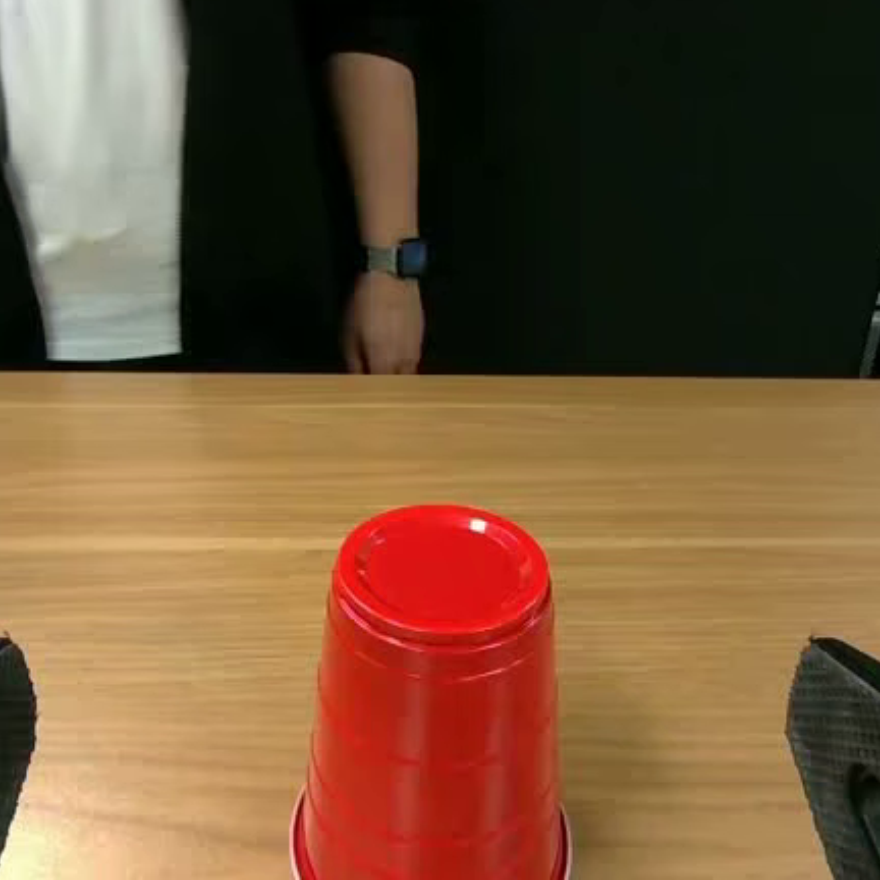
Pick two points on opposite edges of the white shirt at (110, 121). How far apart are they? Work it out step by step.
True size ≈ 14.4 cm
Opposite edges: (0, 138), (181, 111)
Size in the image = √((181 - 0)² + (138 - 111)²) = 183 px
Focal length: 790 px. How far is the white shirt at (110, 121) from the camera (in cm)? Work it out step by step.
Depth = focal length × true size / size in the image = 790 × 14.4 / 183 = 62.2 cm
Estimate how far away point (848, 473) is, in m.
0.50
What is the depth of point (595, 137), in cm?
88.8
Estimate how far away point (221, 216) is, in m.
0.66
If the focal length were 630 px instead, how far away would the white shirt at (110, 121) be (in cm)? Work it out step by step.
Depth = focal length × true size / size in the image = 630 × 14.4 / 183 = 49.6 cm
